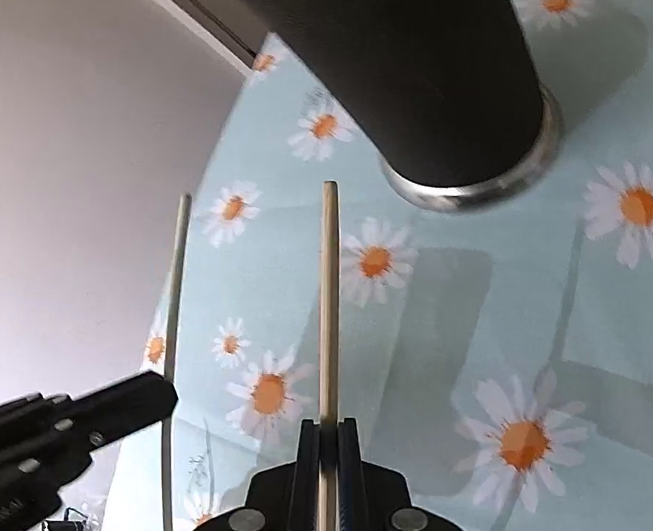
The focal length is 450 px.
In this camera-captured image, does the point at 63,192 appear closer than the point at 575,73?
No

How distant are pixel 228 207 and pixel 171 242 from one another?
1.31 metres

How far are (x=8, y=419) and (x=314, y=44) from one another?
0.21 meters

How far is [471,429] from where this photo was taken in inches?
7.75

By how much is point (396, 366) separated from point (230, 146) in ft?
0.89

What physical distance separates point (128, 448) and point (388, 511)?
1.078 feet

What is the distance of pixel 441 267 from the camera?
24.1cm

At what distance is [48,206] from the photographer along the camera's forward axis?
46.42 inches

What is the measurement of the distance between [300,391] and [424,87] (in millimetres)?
181

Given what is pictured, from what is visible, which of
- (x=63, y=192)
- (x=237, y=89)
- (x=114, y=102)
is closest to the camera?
(x=63, y=192)

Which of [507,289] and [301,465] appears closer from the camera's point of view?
[301,465]

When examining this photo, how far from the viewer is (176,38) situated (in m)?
1.51

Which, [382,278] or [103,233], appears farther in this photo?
[103,233]

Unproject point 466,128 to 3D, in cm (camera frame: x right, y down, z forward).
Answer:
(6.6, -6.6, 19.9)

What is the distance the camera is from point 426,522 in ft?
0.23

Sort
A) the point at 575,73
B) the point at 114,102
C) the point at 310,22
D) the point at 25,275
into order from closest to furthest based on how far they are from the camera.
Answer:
the point at 310,22
the point at 575,73
the point at 25,275
the point at 114,102

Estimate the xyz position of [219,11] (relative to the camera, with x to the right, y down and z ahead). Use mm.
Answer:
(-390, -968, 1458)

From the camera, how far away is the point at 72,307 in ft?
4.14

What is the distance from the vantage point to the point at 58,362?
3.994 ft

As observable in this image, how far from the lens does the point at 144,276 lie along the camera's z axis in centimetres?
149.7

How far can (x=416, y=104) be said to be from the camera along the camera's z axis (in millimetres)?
188

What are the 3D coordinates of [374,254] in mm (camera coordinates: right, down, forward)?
(29, -7, 268)

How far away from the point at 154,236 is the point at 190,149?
367mm
